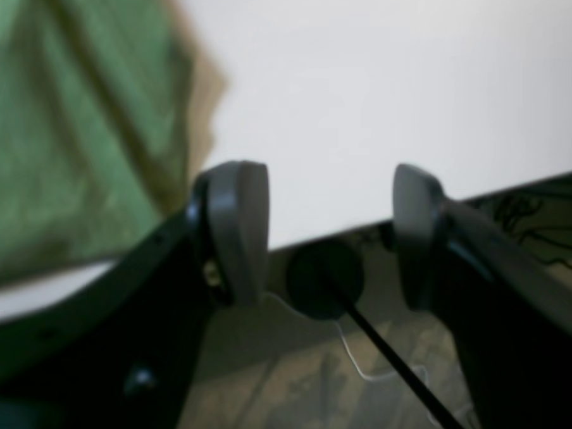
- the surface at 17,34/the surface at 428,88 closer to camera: surface at 17,34
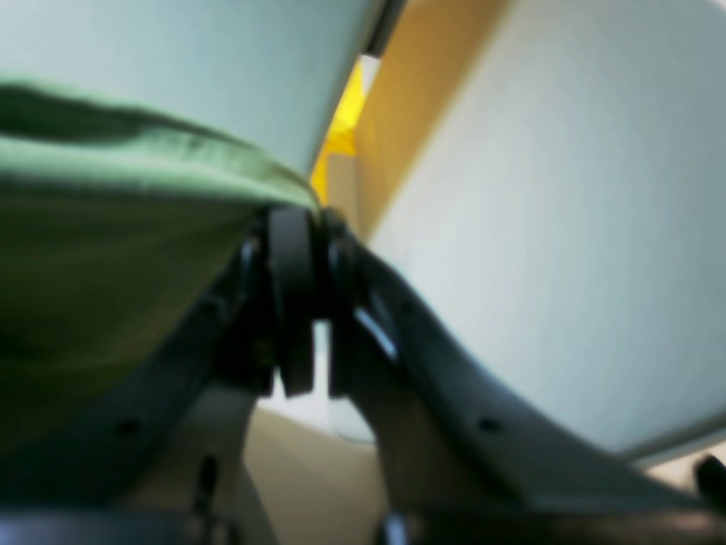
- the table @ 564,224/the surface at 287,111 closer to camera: table @ 564,224
